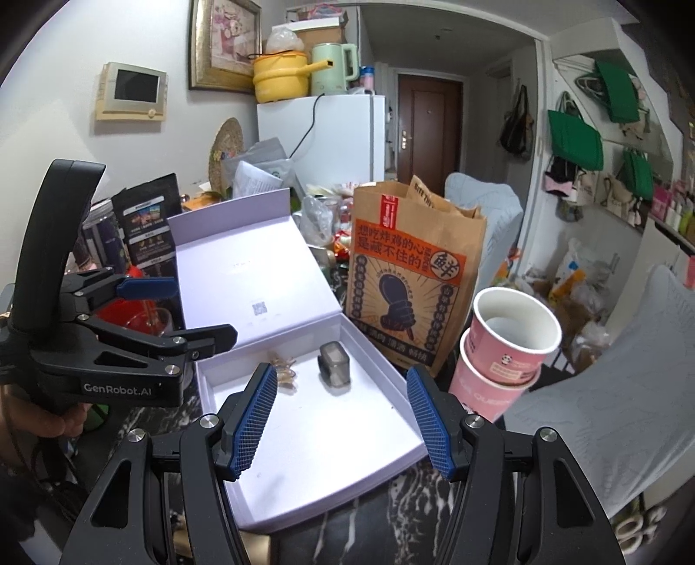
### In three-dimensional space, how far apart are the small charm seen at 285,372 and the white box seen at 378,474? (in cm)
17.8 cm

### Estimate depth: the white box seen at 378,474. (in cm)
20.9 cm

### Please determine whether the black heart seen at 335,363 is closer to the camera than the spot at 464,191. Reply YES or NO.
YES

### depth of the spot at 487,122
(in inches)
83.7 in

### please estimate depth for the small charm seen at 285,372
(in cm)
33.3 cm

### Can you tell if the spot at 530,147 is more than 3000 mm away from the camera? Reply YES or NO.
NO

